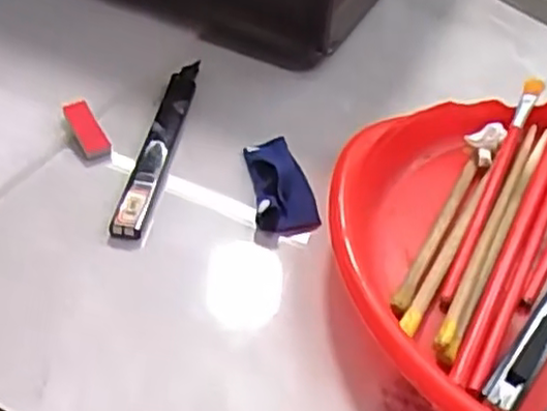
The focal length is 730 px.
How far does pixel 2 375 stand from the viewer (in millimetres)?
286

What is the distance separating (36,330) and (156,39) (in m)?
0.225

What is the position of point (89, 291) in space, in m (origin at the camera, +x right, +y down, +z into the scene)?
(-0.081, 0.038, 0.322)

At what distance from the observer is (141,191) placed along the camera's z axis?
1.153 ft

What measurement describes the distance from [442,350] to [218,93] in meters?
0.221

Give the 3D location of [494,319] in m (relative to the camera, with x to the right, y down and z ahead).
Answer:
(0.096, 0.050, 0.313)

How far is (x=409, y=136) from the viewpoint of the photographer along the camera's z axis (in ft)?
1.258

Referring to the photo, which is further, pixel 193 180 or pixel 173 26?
pixel 173 26

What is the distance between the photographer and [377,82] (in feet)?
1.487

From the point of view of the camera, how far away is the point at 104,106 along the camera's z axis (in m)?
0.430

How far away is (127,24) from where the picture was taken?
47.4 centimetres

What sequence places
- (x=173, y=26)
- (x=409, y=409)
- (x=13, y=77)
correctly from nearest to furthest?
(x=409, y=409) → (x=13, y=77) → (x=173, y=26)

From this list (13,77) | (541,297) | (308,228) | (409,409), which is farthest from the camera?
(13,77)

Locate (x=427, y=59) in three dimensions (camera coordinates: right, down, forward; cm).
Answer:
(10.1, -9.5, 47.0)

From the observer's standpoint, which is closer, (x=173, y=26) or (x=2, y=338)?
(x=2, y=338)

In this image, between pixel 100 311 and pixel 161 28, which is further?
pixel 161 28

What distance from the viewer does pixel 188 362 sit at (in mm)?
301

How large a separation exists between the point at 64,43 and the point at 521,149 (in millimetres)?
283

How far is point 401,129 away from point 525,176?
6.9 cm

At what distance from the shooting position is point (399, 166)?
14.89 inches

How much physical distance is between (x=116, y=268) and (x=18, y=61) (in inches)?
6.91

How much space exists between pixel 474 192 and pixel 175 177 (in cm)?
15.2

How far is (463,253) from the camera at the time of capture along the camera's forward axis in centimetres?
33.7
